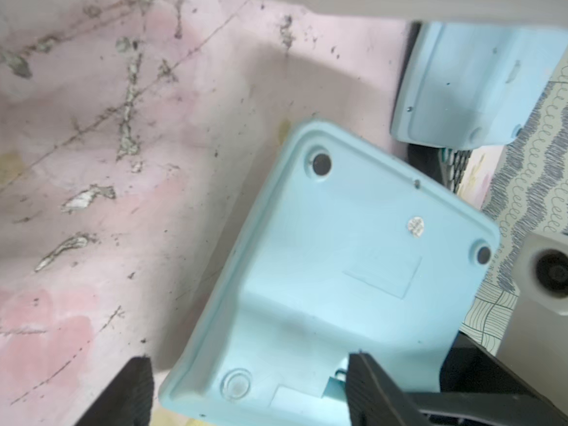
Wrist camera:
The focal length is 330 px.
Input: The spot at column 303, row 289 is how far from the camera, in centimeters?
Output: It's 13.5 cm away.
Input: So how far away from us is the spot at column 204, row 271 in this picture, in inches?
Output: Looks like 6.6 in.
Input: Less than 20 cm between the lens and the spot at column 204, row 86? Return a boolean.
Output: true
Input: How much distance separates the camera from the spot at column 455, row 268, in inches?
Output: About 6.3 in.
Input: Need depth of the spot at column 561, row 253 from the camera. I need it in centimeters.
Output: The spot at column 561, row 253 sits about 17.6 cm away.
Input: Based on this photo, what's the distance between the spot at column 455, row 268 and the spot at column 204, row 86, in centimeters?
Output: I'd say 13.4 cm.
